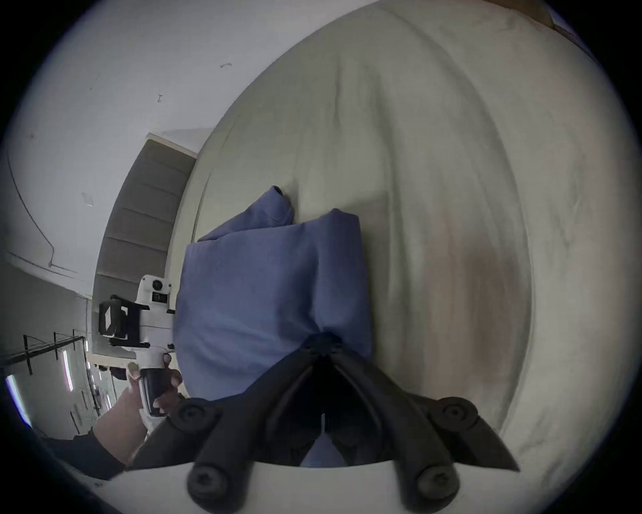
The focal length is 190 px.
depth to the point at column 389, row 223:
3.8 inches.
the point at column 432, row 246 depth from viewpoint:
3.1 inches.
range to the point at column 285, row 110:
8.4 inches.
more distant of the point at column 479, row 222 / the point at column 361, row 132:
The point at column 361, row 132.
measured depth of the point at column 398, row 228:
3.6 inches.
